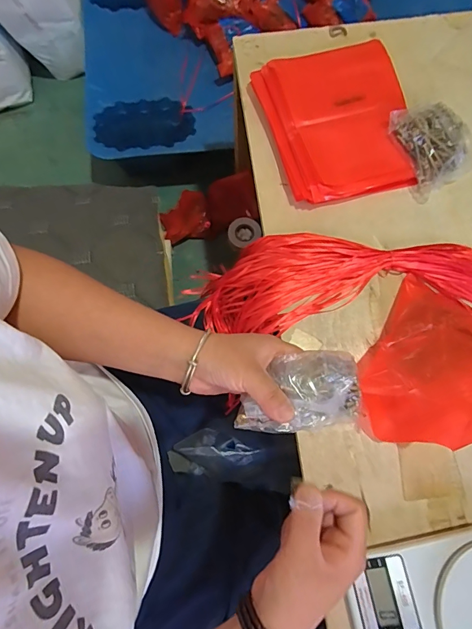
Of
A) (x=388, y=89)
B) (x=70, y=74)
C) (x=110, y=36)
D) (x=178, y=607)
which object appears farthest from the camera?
(x=70, y=74)

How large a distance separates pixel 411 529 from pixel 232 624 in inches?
8.88

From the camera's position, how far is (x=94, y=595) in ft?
0.769

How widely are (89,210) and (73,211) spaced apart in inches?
1.17

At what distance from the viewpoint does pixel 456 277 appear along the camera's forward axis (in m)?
0.479

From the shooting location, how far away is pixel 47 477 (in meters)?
0.224

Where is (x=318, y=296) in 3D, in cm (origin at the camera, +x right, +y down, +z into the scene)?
(10.2, -2.3, 47.7)

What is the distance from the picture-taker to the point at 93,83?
896 millimetres

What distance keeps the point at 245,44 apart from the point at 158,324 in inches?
18.58

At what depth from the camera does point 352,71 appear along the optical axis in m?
0.526

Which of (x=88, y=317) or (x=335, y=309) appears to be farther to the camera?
(x=335, y=309)

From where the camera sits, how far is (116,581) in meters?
0.251

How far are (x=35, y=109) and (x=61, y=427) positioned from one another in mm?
1082

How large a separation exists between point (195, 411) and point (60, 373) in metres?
0.309

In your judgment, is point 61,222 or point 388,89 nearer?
point 388,89

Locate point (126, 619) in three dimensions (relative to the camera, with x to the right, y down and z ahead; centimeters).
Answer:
(-7.2, 20.0, 25.2)

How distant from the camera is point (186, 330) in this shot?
1.144 ft

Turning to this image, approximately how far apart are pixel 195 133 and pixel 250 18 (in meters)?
0.282

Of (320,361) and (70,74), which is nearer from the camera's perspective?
(320,361)

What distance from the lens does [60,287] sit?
0.345 metres

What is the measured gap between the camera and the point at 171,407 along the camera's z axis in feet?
1.773

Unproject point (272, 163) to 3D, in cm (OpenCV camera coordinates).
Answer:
(4.9, -20.4, 51.8)

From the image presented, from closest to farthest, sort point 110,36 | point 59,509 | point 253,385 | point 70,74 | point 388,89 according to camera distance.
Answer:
point 59,509 → point 253,385 → point 388,89 → point 110,36 → point 70,74
